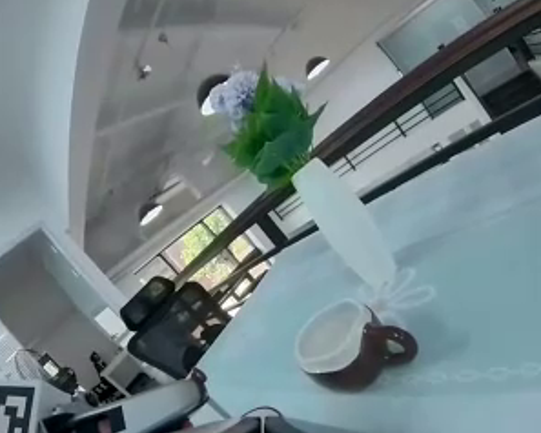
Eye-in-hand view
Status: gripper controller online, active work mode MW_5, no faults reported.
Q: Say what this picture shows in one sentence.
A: A tilted view of a pale tabletop holding a brown mug with a light interior and a white vase of bluish flowers with green leaves, in a bright indoor room.
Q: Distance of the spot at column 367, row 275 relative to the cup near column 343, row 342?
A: Approximately 7.3 inches.
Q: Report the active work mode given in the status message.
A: MW_5
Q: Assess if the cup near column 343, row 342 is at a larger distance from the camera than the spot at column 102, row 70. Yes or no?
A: No.
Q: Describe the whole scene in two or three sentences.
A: The camera is tilted, looking across a pale bluish tabletop with a brown-handled mug and a white vase holding light blue-purple flowers and green leaves. Behind it are a black office chair, a dark railing or beam, and windows with greenery outside. Round lamps hang from the high ceiling, and part of a black-and-white marker pattern shows at the lower left.
